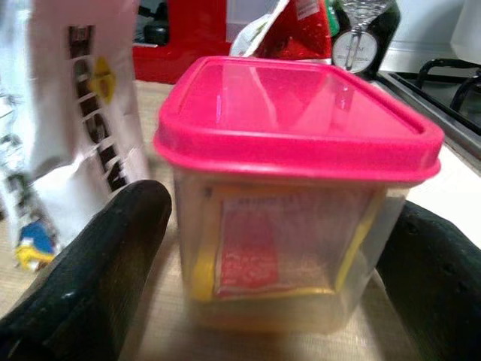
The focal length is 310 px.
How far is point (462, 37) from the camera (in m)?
0.33
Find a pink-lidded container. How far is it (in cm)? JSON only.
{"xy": [297, 189], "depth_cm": 6.4}
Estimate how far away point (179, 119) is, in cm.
6.1
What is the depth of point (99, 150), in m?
0.10
